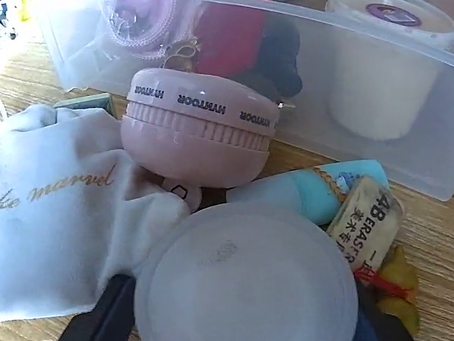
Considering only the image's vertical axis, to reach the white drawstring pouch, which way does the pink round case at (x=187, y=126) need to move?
down
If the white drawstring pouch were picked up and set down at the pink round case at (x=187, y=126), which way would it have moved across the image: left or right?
right
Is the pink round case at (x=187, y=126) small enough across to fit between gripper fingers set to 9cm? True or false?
true
